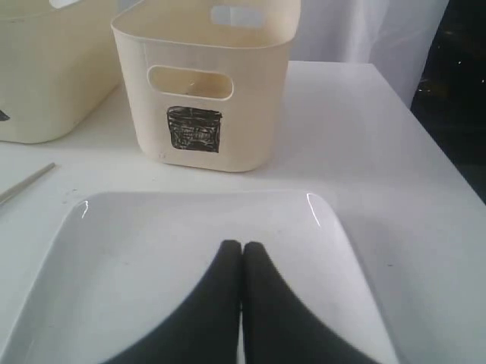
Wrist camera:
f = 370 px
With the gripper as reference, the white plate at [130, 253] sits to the left.
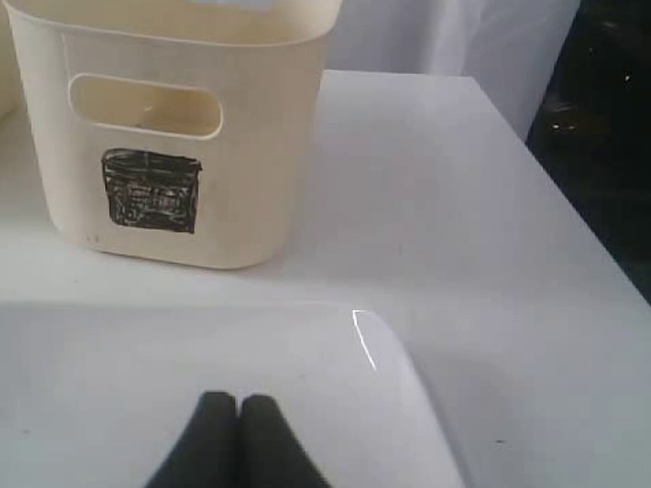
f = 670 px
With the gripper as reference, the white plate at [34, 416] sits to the left.
